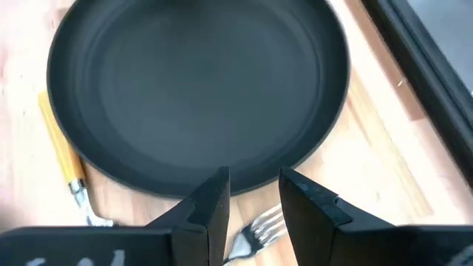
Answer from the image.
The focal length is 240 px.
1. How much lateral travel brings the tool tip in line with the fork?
Right by 0.01 m
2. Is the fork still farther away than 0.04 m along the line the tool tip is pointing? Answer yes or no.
Yes
